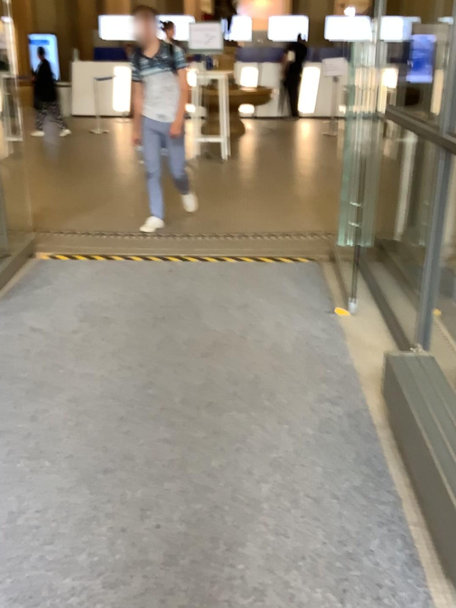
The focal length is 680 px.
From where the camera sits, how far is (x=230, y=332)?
12.7 feet

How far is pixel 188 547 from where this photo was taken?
2.20 meters

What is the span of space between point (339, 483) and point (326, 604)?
1.98ft

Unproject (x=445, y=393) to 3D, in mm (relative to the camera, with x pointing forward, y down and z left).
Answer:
(2550, 334, -808)

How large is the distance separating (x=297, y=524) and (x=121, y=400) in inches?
44.6

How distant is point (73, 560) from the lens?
2141mm

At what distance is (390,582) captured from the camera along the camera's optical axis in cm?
204

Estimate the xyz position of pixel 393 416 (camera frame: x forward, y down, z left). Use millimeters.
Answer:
(2527, 414, -612)

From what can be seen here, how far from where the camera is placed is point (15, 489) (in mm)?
2481

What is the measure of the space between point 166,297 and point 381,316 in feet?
4.42

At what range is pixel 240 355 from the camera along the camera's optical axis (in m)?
3.58

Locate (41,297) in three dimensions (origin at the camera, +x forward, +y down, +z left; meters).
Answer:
(4.39, -0.04, 1.20)

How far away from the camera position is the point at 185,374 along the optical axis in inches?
133

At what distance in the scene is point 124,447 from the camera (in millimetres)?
2745

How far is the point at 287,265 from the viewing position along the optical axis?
498 cm

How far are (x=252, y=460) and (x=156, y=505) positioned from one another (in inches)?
17.5
